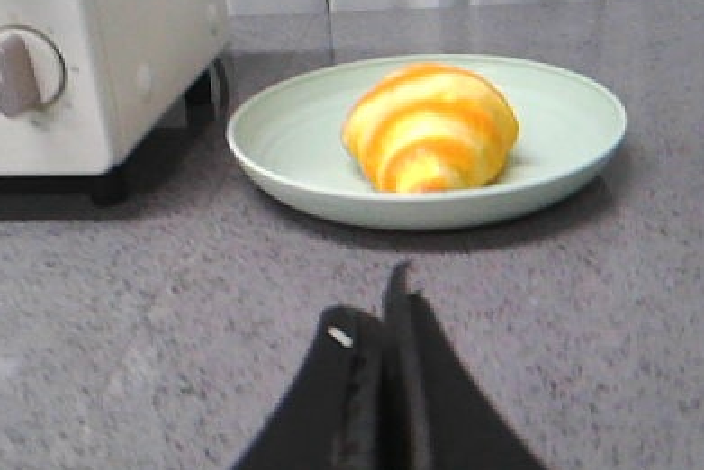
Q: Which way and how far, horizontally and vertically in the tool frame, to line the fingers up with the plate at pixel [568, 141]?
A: The gripper should go 9.9 centimeters right and 9.3 centimeters down.
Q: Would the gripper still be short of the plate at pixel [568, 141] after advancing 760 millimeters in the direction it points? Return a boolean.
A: False
